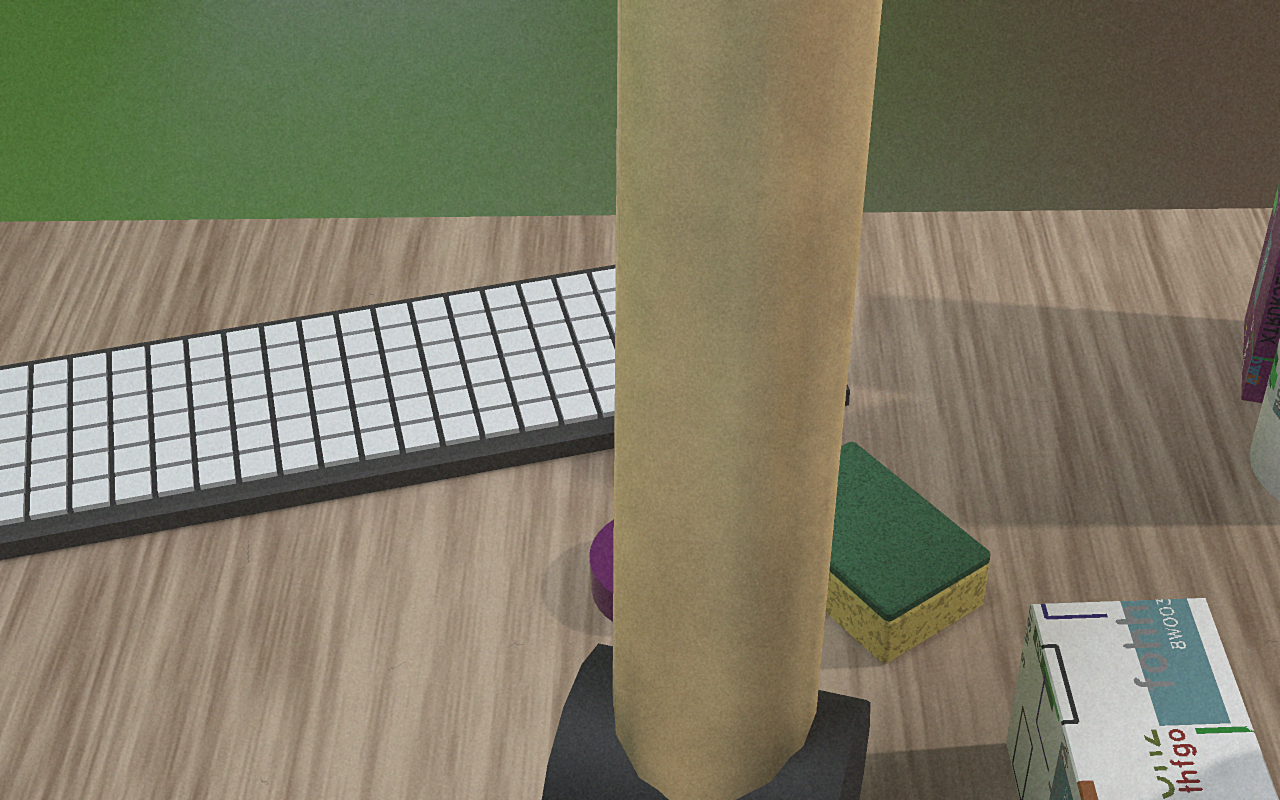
How far is the sponge seen at (897, 561) from me, looking through this camera? Somewhere near 29.1 in.
Would you say the keyboard seen at (304, 410) lies more than 60 in from where the camera is? Reply YES or NO. NO.
Of the surface at (1023, 131) and the surface at (1274, 434), is the latter farther from the camera? Reply YES or NO. NO.
closer to camera: the surface at (214, 492) or the surface at (1192, 641)? The surface at (1192, 641), by the look of it.
how far is the surface at (436, 431) from the keyboard seen at (304, 410) in real life About 2.6 in.
What depth would a depth sensor at the camera report for the surface at (436, 431)? About 32.8 in from the camera.
